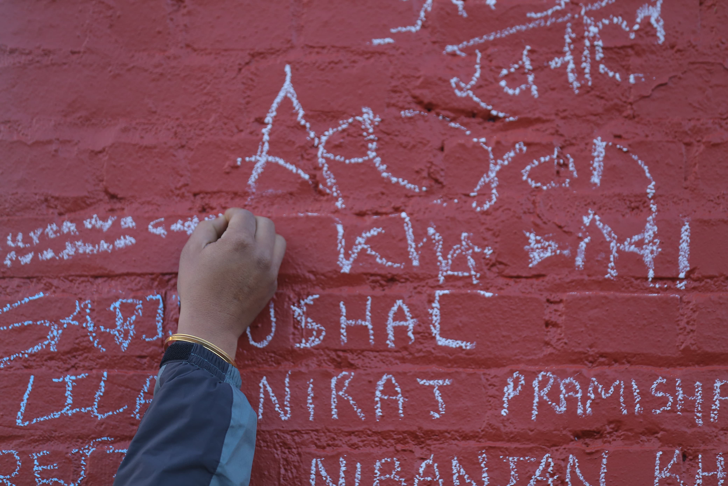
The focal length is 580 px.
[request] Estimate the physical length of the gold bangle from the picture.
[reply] 6.2 centimeters
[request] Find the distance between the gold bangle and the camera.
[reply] 51.5 centimeters
